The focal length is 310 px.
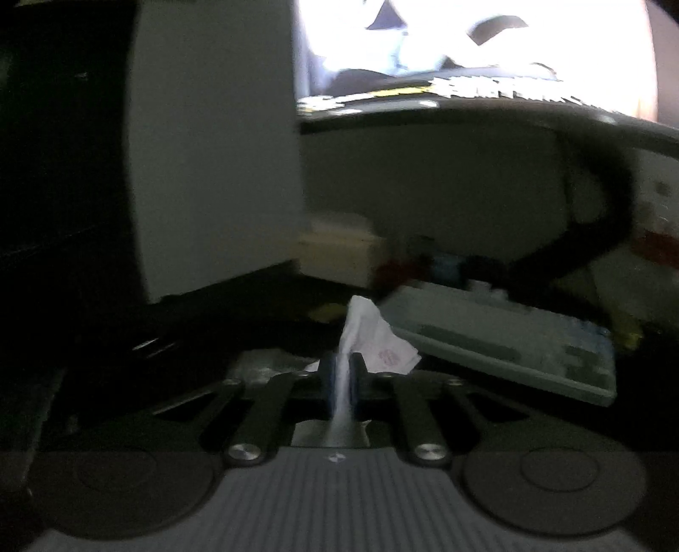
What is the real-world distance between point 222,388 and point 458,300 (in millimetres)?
366

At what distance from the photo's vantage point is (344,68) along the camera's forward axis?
0.330 meters

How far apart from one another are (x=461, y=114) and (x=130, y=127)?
3.570ft

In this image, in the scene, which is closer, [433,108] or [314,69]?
[433,108]

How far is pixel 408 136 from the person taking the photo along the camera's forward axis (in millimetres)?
563

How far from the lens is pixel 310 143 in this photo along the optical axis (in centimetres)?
71.2

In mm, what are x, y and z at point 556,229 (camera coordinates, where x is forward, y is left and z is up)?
(434, -376, 89)

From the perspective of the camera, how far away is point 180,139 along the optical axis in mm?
952

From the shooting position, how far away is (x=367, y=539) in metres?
0.034

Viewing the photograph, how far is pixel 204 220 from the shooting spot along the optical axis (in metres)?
1.014

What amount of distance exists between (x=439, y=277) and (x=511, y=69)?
1.081 ft

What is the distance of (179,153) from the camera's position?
0.965 metres

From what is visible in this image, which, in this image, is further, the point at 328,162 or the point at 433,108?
the point at 328,162

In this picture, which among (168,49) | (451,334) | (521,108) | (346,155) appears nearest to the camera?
(521,108)

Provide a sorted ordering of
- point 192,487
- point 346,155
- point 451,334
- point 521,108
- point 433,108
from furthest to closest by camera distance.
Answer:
1. point 346,155
2. point 451,334
3. point 433,108
4. point 521,108
5. point 192,487

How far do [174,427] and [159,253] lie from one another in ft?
3.813

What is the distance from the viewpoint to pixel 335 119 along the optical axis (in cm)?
36.2

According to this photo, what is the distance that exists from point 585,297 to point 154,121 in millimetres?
1321

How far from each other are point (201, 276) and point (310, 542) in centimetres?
118.6

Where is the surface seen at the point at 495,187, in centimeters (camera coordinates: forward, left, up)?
(48.8, -28.3, 16.4)

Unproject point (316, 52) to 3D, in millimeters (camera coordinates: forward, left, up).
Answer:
(343, 23, 305)

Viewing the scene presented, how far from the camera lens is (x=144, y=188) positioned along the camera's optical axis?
0.949 m

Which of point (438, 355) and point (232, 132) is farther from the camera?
point (232, 132)
